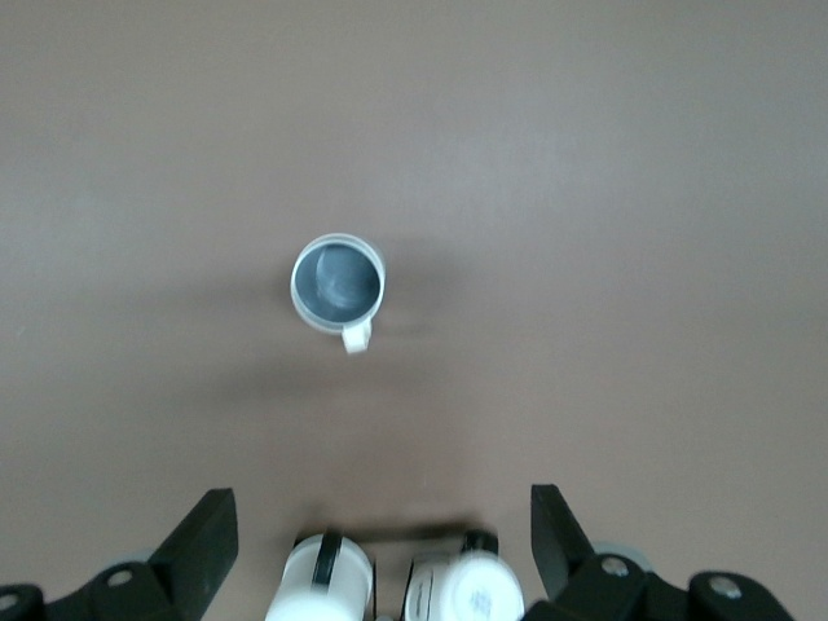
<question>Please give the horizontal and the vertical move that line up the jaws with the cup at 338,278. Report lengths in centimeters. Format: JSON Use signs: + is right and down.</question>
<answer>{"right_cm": -6.9, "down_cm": -5.3}</answer>
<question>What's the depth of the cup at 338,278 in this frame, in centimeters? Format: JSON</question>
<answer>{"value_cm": 52.7}</answer>
